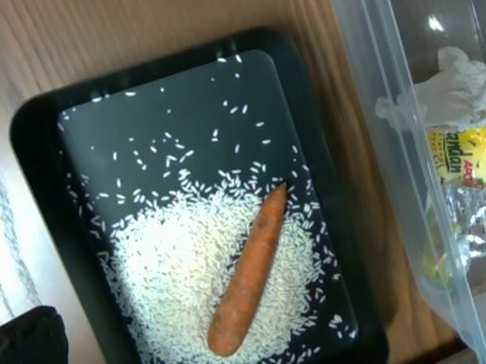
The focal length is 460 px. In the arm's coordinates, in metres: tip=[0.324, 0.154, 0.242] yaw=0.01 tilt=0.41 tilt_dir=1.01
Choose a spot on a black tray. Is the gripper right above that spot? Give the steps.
Black tray: pixel (82, 122)
Where the gripper would land: (200, 174)
Gap right in the picture: about -0.080 m
Gap up in the picture: about 0.037 m
Picture right, in the arm's axes = (cos(yaw), sin(yaw)) = (cos(0.01), sin(0.01)) = (1.000, 0.010)
Picture up, in the arm's axes = (-sin(yaw), cos(yaw)) = (-0.010, 1.000)
Move = gap right * picture right + gap up * picture up = -0.080 * (1.000, 0.010) + 0.037 * (-0.010, 1.000) = (-0.080, 0.036) m
New position = tip + move = (0.324, 0.154) + (-0.080, 0.036) = (0.244, 0.190) m
Distance to move = sqrt((-0.080)^2 + 0.036^2) = 0.088 m
Lined up (within 0.02 m)? 0.088 >= 0.02, so no
